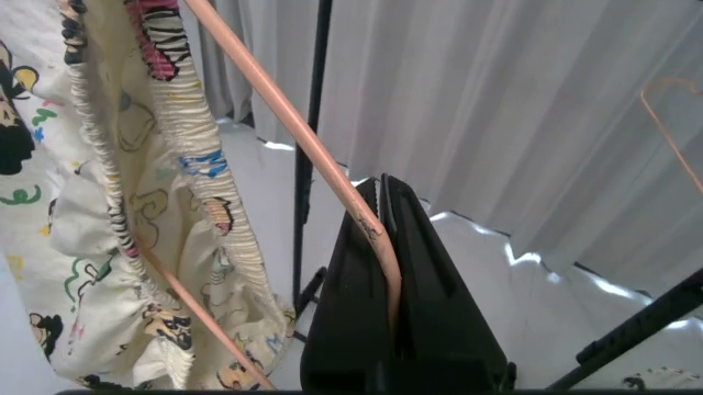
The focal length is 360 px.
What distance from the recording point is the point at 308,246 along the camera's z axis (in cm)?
143.4

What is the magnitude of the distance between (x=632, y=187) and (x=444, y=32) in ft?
2.654

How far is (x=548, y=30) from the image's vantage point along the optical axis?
1048 mm

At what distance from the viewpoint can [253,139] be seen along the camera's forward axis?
1867 millimetres

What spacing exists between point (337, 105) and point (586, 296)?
52.00 inches

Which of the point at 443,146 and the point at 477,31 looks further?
the point at 443,146

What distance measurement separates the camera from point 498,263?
59.38 inches

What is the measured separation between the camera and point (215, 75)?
1.720 metres

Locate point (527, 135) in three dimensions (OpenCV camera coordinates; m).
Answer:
(0.644, -0.219, 1.269)

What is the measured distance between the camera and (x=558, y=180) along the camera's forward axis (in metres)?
1.299

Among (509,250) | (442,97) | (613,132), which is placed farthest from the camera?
(509,250)

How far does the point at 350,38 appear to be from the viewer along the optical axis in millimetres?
1350

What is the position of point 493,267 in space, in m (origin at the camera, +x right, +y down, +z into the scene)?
(0.614, 0.301, 1.496)

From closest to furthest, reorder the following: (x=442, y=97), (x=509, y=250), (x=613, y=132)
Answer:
(x=613, y=132)
(x=442, y=97)
(x=509, y=250)

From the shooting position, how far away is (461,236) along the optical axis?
5.215 feet

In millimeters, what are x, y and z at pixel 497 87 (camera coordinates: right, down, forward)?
(511, -377, 1217)

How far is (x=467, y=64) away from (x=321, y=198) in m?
0.824

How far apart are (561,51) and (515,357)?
1.017 metres

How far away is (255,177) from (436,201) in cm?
84.5

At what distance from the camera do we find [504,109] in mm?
1253

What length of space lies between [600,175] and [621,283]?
0.577 meters

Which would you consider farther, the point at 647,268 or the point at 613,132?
the point at 647,268

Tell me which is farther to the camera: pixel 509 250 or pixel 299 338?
pixel 509 250
